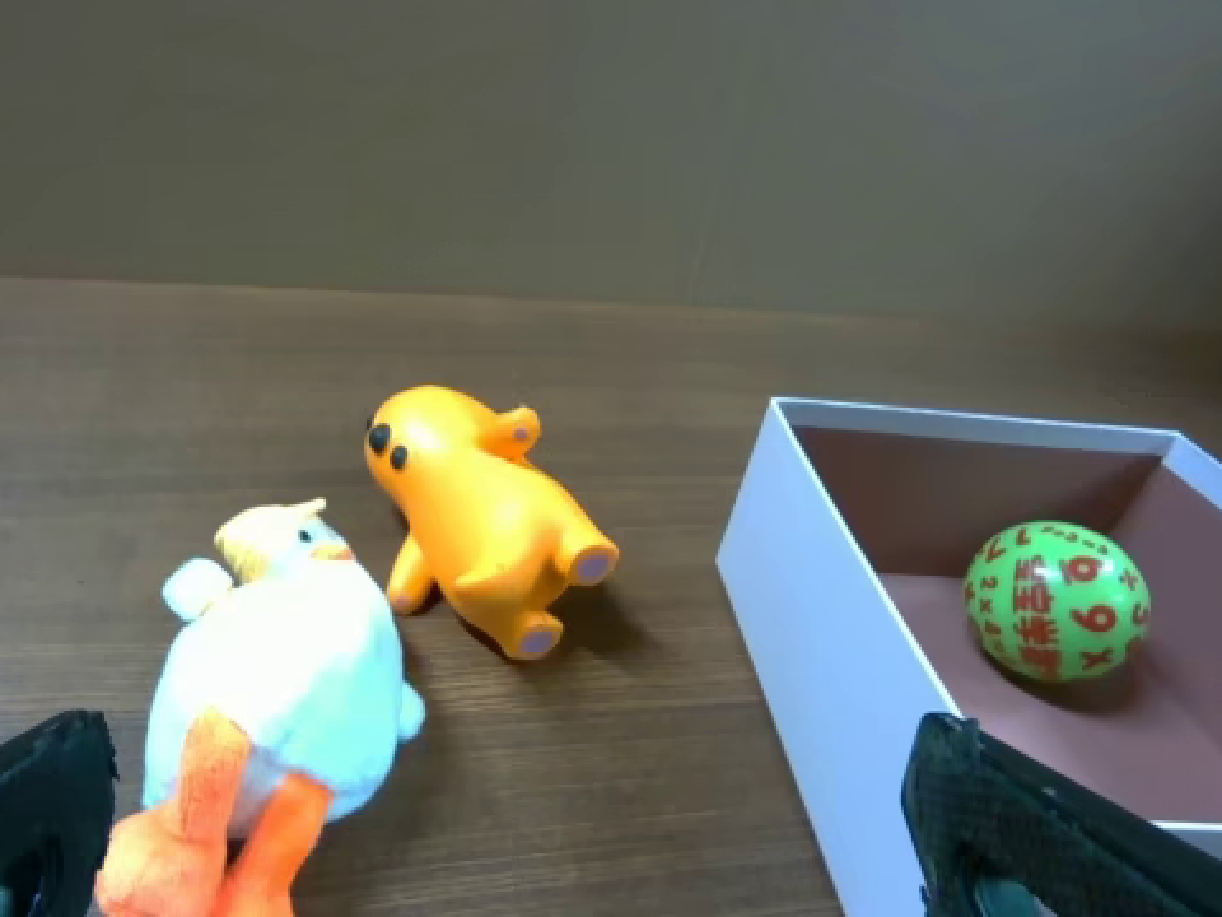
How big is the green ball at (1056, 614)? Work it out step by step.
Actual span ≈ 6.4 cm
Opposite edges: (1056, 523), (1056, 681)
Apparent span = 681 - 523 = 158 px
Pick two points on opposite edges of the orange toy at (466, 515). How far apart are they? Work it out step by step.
Actual span ≈ 13.0 cm
Opposite edges: (394, 396), (549, 650)
Apparent span = sqrt((549 - 394)^2 + (650 - 396)^2) = 298 px
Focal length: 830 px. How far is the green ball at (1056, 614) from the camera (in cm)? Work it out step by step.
Depth = focal length * actual span / apparent span = 830 * 6.4 / 158 = 33.6 cm
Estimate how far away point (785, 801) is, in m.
0.29
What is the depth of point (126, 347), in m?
0.50
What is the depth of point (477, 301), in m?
0.61
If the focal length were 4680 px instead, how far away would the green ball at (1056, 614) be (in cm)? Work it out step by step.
Depth = focal length * actual span / apparent span = 4680 * 6.4 / 158 = 189.6 cm
